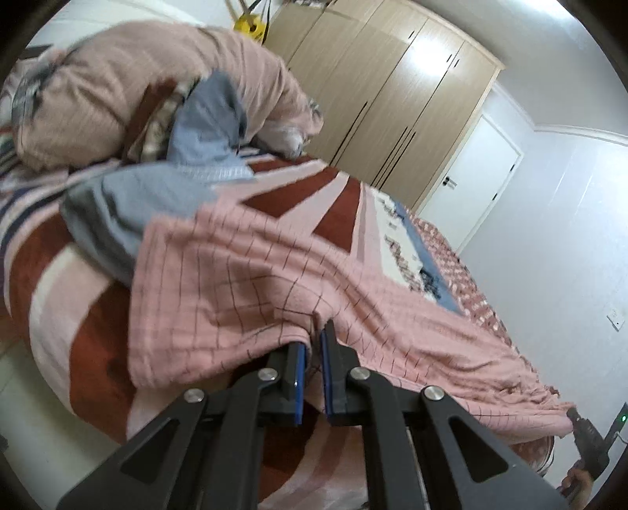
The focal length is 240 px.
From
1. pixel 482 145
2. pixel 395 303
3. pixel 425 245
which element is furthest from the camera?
pixel 482 145

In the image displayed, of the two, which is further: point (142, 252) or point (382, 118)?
point (382, 118)

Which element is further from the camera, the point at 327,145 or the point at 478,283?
the point at 478,283

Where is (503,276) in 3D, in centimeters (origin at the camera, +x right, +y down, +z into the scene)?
(191.4, 12.4, 185.2)

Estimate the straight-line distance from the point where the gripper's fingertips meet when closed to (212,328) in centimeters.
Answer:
5.6

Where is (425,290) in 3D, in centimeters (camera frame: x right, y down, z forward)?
(24.2, 5.6, 47.6)

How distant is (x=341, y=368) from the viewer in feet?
0.273

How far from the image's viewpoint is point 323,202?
0.635 m

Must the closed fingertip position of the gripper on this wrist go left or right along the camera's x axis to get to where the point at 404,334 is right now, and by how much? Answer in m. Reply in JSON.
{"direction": "right", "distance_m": 0.112}

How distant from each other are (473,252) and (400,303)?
2870 millimetres

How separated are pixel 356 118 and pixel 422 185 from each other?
2.834 ft

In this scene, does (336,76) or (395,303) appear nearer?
(395,303)

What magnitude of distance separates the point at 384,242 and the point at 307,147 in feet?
5.735

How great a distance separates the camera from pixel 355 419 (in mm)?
65

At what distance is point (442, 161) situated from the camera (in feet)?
6.066

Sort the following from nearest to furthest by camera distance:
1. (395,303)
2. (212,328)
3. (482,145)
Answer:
(212,328)
(395,303)
(482,145)

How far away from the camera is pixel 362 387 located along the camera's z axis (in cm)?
7.2

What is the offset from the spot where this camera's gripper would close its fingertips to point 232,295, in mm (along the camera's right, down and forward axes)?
(-45, -17, 0)

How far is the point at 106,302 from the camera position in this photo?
14.5 centimetres

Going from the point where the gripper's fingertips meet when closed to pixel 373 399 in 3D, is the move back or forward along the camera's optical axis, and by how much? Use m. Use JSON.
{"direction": "back", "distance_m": 0.067}

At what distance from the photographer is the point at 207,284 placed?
13.4cm

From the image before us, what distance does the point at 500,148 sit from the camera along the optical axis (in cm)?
203.5

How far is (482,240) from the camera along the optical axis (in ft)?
7.940

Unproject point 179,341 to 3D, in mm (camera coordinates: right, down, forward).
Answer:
(-71, 41, 111)

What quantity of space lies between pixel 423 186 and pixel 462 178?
89.6 centimetres

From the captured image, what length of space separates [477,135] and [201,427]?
3.239 m

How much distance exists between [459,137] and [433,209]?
105.8 cm
